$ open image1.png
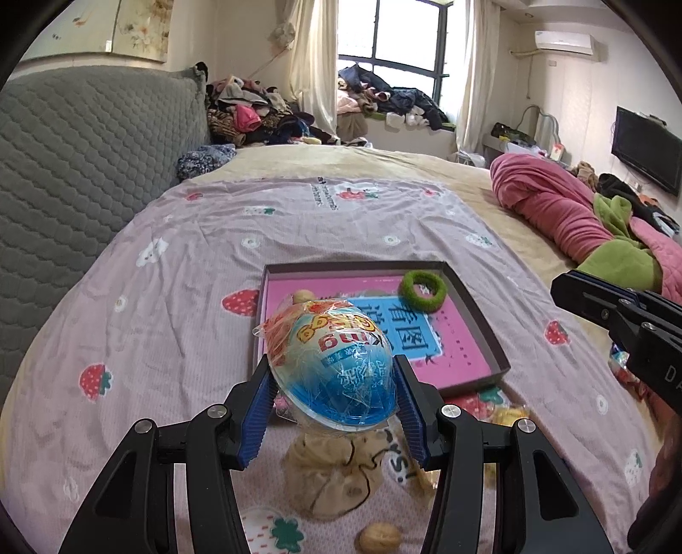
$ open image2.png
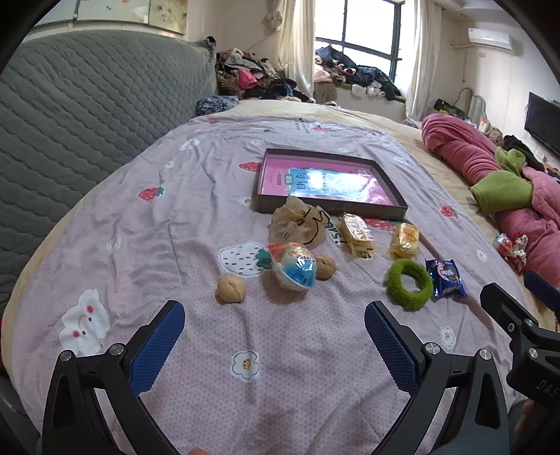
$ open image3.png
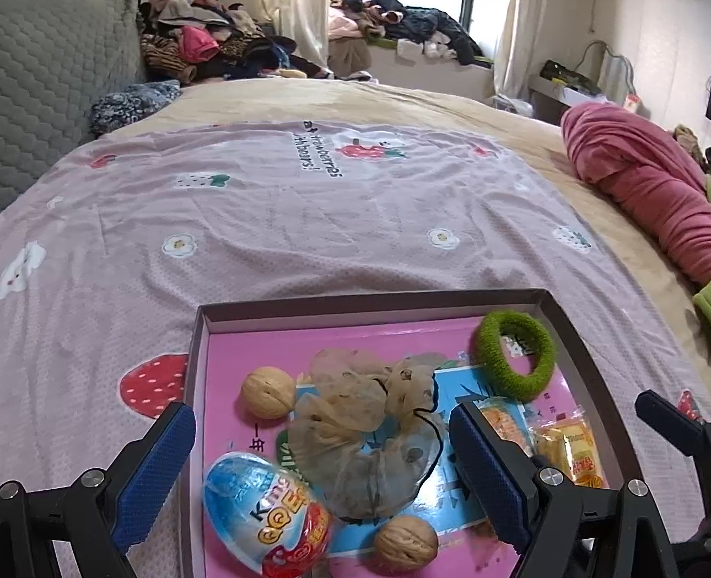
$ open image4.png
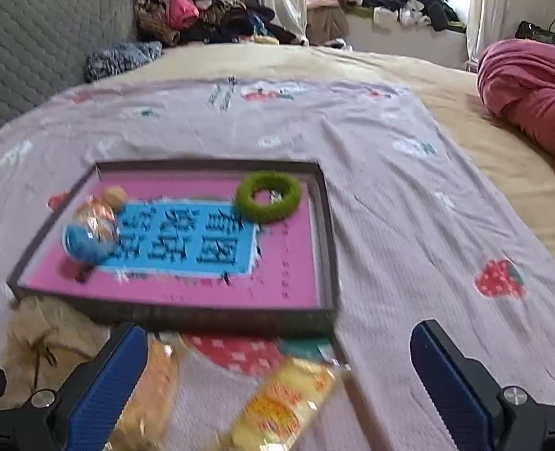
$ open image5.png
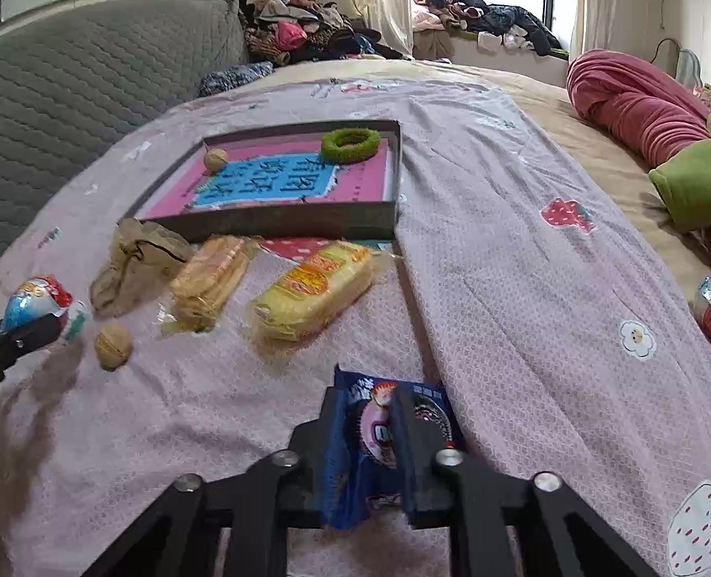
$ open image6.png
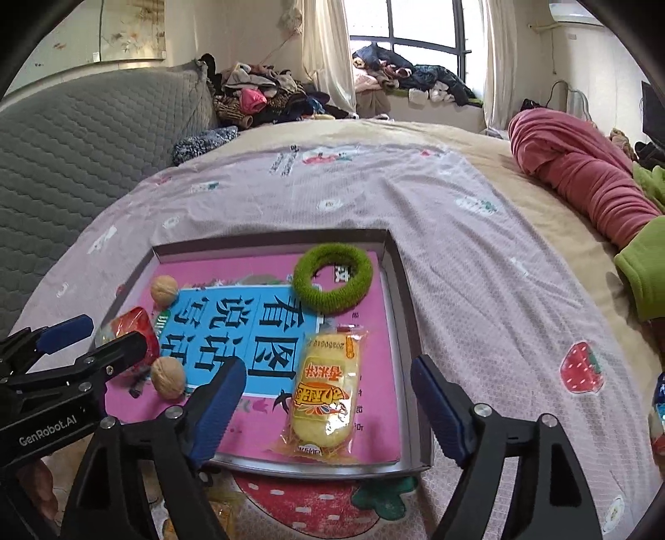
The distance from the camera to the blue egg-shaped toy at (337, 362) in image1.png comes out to 8.9 centimetres.
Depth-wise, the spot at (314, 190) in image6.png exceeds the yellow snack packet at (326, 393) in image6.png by 24.7 centimetres.
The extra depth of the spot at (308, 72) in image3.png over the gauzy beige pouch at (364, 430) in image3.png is 144.6 centimetres.
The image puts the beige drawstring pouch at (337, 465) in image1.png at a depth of 18.2 centimetres.
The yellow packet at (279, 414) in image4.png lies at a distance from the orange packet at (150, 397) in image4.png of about 8.1 centimetres.
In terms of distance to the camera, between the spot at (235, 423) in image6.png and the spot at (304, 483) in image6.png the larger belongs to the spot at (235, 423) in image6.png.
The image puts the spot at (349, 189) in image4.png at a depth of 42.1 centimetres.
